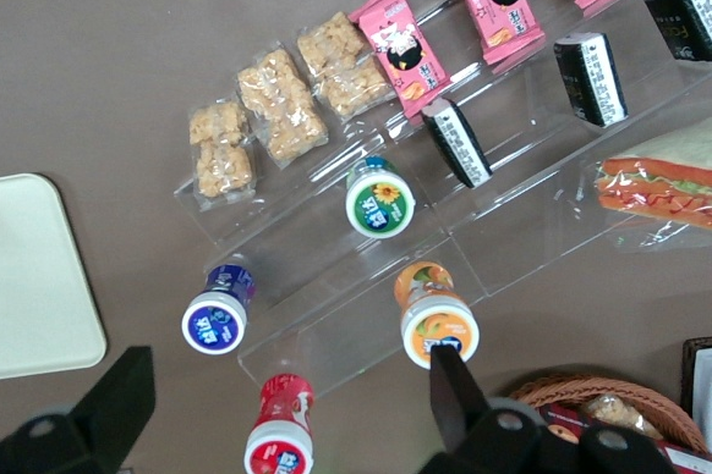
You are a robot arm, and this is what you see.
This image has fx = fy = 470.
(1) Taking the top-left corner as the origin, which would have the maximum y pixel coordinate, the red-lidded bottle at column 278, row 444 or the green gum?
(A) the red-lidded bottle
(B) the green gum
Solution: A
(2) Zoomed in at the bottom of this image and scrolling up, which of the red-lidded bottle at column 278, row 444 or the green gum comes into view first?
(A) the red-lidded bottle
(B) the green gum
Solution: A
